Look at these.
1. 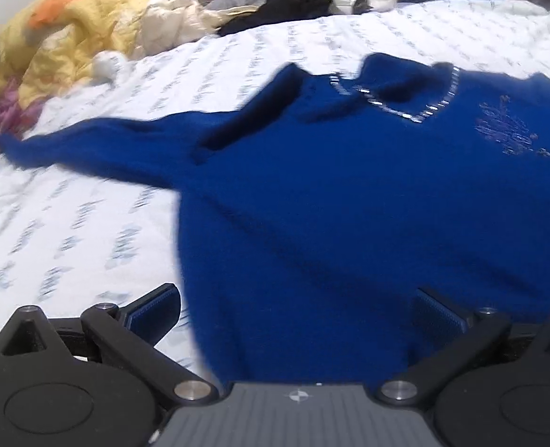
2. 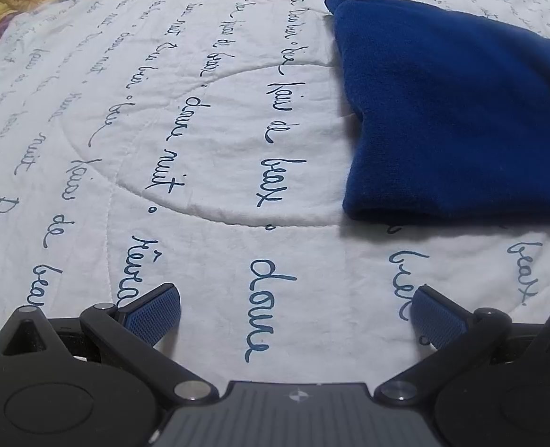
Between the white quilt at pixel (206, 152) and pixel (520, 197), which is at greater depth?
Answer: The white quilt at pixel (206, 152) sits farther back.
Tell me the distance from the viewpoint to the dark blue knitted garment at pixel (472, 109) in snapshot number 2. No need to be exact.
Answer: Maybe 18 centimetres.
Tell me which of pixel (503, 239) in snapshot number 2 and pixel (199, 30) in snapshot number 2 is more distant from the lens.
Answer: Probably pixel (199, 30) in snapshot number 2.
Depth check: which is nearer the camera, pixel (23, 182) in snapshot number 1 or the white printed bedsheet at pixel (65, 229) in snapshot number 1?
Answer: That would be the white printed bedsheet at pixel (65, 229) in snapshot number 1.
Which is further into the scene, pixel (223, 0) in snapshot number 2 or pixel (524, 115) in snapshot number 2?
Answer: Pixel (223, 0) in snapshot number 2 is further.
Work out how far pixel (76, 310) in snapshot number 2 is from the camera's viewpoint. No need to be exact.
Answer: The camera is 15 centimetres from pixel (76, 310) in snapshot number 2.
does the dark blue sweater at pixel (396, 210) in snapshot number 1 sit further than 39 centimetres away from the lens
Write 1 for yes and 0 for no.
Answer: 0
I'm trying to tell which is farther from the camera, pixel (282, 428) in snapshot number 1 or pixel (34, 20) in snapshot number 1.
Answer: Pixel (34, 20) in snapshot number 1 lies farther out.
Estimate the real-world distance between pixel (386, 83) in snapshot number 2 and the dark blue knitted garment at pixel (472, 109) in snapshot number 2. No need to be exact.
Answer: Somewhere around 6 centimetres.
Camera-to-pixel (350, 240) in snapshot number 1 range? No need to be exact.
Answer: It's about 21 centimetres away.
